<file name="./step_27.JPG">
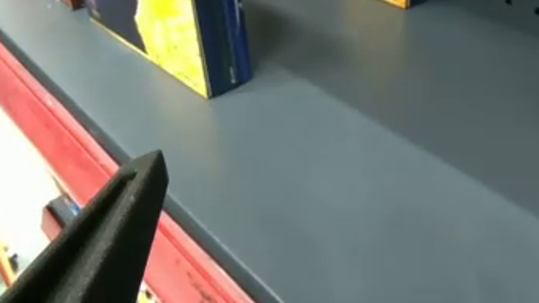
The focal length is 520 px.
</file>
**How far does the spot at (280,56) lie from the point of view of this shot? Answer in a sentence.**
The depth is 38.2 cm.

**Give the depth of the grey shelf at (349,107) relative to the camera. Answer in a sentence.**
I'd say 33.0 cm.

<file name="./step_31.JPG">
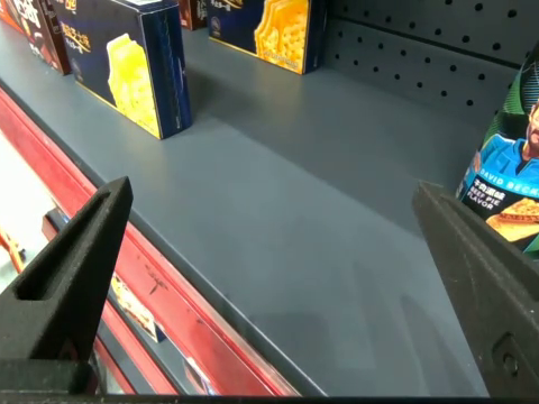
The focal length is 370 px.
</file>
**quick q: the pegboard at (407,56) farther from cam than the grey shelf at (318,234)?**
Yes.

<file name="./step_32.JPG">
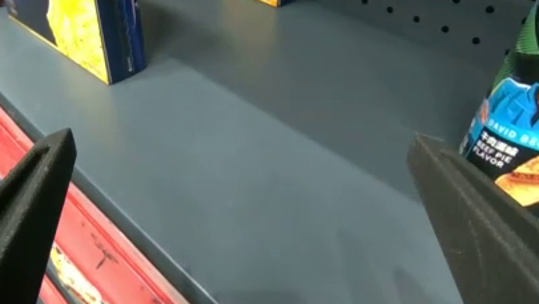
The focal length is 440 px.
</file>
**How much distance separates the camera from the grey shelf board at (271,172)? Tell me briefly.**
Somewhere near 27.4 cm.

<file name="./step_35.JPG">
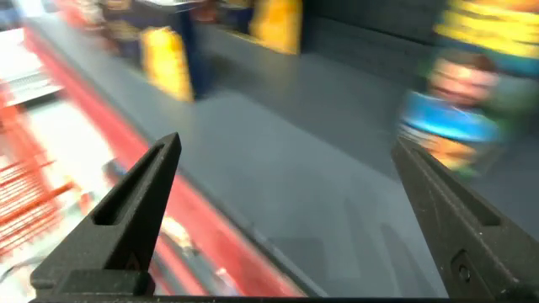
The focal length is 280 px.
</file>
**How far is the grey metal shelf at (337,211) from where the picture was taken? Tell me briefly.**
Around 23.6 cm.

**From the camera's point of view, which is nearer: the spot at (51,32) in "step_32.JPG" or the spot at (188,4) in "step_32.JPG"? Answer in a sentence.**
The nearer one is the spot at (51,32) in "step_32.JPG".

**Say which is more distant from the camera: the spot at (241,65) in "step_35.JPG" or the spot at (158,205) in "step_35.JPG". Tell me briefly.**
the spot at (241,65) in "step_35.JPG"

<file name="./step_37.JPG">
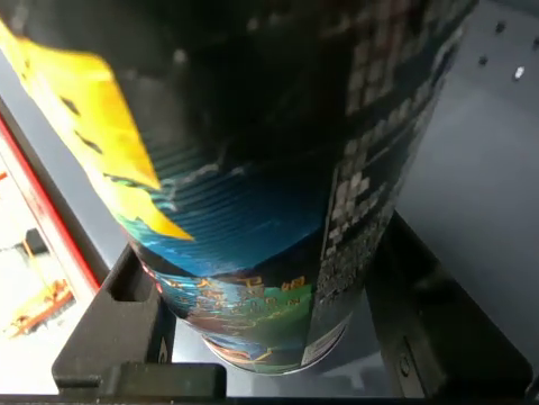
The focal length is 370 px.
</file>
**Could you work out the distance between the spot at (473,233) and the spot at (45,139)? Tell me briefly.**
Somewhere around 31.0 cm.

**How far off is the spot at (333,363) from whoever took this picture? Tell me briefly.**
17.8 cm from the camera.

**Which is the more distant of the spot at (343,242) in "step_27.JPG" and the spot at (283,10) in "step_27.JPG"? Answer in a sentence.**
I think the spot at (283,10) in "step_27.JPG".

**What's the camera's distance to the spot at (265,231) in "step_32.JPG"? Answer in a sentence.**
It's 24.2 cm away.

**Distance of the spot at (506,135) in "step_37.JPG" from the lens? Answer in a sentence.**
The depth is 26.1 cm.

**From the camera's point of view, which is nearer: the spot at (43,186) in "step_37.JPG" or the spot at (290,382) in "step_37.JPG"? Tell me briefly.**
The spot at (290,382) in "step_37.JPG", by the look of it.

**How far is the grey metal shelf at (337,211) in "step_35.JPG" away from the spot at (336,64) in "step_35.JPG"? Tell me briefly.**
Straight line: 26.1 cm.

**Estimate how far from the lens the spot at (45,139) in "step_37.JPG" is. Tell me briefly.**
Approximately 28.1 cm.

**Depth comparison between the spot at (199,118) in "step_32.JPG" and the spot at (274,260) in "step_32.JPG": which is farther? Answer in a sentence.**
That's the spot at (199,118) in "step_32.JPG".

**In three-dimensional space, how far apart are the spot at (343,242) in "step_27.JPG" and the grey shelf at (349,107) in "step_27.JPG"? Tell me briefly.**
Just about 10.9 cm.

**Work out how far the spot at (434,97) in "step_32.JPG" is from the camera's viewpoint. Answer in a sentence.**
The depth is 34.8 cm.

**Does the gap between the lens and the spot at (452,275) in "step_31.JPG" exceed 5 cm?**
Yes.

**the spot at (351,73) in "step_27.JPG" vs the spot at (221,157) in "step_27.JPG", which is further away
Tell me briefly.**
The spot at (351,73) in "step_27.JPG", by depth.

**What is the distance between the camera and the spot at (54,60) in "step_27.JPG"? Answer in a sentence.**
It's roughly 39.8 cm from the lens.

